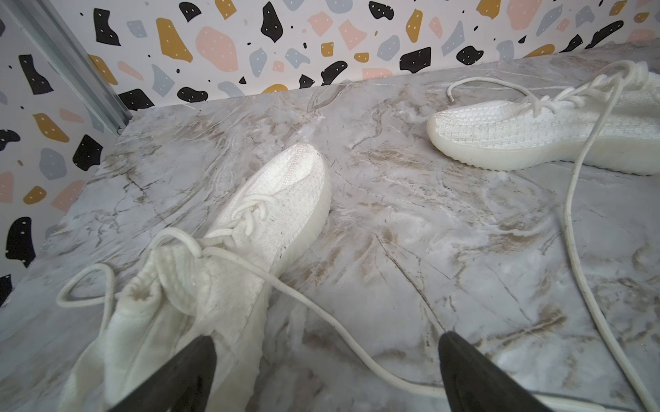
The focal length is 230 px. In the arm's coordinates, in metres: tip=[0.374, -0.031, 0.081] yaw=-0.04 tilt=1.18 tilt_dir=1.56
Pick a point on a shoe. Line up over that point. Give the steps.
Shoe: pixel (498, 135)
Spot straight below the gripper: (331, 374)
Gap right in the picture ≈ 0.168 m
Gap up in the picture ≈ 0.180 m
Picture right, in the arm's axes = (cos(yaw), sin(yaw)) = (cos(-0.04), sin(-0.04)) = (0.999, -0.040)
Picture up, in the arm's axes = (-sin(yaw), cos(yaw)) = (0.040, 0.999)
Move = gap right · picture right + gap up · picture up = 0.168 · (0.999, -0.040) + 0.180 · (0.040, 0.999) = (0.175, 0.173) m
Goal = tip + move = (0.374, -0.031) + (0.175, 0.173) = (0.549, 0.142) m
Length of the move = √(0.175² + 0.173²) = 0.246 m
Lined up to begin with (within 0.02 m)? 0.246 ≥ 0.02, so no
